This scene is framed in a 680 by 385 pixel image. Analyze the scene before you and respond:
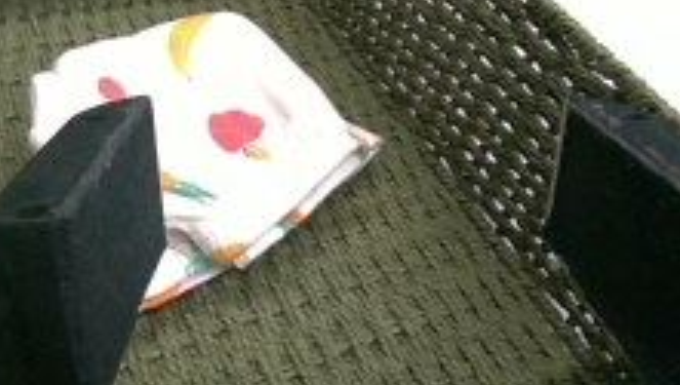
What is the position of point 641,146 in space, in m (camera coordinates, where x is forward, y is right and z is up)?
(0.092, 0.041, 0.006)

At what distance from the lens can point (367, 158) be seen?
33.1cm

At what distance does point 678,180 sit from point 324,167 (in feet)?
0.706

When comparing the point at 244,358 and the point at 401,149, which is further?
the point at 401,149

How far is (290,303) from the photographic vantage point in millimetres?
281

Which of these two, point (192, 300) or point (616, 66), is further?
point (192, 300)

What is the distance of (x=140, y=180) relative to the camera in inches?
3.98

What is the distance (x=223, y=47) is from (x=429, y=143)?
12.0cm

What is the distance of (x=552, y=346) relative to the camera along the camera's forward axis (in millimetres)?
290

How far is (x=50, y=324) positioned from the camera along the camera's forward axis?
0.254ft

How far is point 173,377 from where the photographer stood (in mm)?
250

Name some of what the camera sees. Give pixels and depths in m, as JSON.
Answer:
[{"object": "cloth", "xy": [210, 149], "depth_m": 0.305}, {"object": "basket", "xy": [441, 35], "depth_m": 0.321}]

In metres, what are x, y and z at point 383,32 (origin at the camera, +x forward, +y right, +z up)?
(0.368, 0.023, 0.088)

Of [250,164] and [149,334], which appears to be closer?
[149,334]

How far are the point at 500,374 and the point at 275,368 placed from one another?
0.093 meters

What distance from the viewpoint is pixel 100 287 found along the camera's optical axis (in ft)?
0.277

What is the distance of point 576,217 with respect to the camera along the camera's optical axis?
0.105 meters

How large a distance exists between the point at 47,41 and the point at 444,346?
0.864 feet
